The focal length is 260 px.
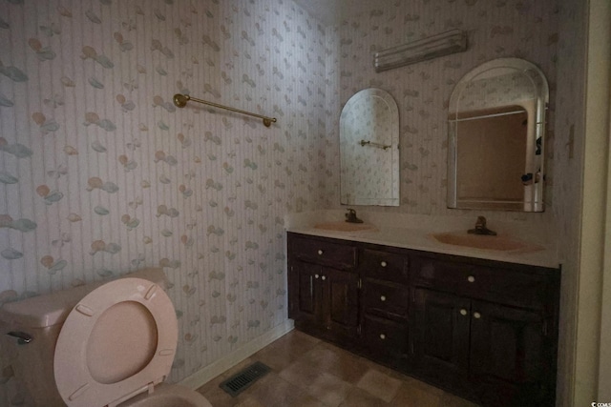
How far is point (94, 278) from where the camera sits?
45.6 inches

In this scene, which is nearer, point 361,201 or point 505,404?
point 505,404

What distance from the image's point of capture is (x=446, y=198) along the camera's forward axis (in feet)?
6.15

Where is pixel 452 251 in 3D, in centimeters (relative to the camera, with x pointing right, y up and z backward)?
(77, -25, -138)

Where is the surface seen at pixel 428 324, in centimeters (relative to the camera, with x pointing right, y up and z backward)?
(69, -69, -149)

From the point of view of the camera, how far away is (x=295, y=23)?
211cm

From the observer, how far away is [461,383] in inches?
55.6

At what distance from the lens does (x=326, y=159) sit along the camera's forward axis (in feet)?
8.13

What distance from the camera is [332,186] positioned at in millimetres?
2461

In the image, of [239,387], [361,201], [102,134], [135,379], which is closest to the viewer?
[135,379]

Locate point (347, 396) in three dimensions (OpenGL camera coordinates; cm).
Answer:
(24, -108, -148)

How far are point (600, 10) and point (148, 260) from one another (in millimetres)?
1806

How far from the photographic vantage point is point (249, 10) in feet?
5.79

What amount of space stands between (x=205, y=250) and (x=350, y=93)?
174 cm

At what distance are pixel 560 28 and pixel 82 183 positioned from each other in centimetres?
242

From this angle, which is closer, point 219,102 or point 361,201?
point 219,102

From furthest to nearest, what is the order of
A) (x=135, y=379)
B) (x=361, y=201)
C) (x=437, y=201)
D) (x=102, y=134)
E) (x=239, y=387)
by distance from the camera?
(x=361, y=201), (x=437, y=201), (x=239, y=387), (x=102, y=134), (x=135, y=379)

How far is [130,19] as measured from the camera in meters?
1.23

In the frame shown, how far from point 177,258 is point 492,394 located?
1.77 metres

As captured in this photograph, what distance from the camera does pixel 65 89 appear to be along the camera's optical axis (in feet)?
3.48

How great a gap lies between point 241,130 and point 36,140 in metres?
0.98

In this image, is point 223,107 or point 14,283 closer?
point 14,283

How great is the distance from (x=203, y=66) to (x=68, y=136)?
79 cm
